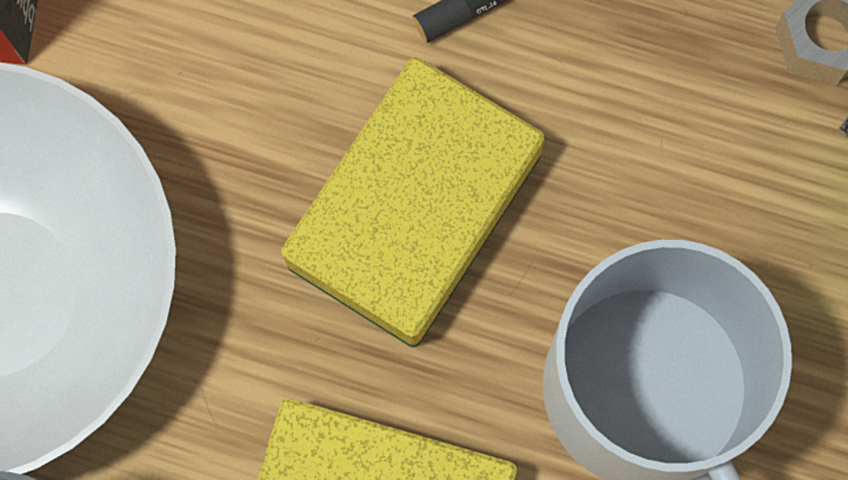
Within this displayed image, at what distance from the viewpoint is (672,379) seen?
68.3cm

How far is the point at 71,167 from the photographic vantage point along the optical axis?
0.69 m

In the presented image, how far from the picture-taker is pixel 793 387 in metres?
0.69

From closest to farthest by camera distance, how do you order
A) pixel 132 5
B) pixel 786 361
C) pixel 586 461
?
1. pixel 786 361
2. pixel 586 461
3. pixel 132 5

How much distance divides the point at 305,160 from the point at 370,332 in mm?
84

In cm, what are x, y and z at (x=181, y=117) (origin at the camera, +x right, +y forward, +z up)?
(-11.0, 71.8, 5.6)

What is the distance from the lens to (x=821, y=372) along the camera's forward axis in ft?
2.25

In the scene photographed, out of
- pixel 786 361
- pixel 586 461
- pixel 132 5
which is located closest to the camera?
pixel 786 361

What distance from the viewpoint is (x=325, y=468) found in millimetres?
652

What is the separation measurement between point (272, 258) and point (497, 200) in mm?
105

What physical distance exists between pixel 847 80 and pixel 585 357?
6.96 inches

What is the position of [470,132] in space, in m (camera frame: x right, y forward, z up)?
(0.020, 0.683, 0.046)

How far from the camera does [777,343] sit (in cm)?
61.1

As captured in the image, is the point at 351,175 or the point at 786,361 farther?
the point at 351,175

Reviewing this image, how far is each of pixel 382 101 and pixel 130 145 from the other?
0.11m

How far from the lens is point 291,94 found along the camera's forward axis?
72.0 centimetres

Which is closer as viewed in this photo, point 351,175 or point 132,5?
point 351,175

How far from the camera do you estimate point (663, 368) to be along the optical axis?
2.246 feet

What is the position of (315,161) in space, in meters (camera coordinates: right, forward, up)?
(-0.049, 0.713, 0.035)

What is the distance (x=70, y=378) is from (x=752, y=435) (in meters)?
0.29

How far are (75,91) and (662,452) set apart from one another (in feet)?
0.96

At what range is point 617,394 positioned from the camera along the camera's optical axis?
682 mm
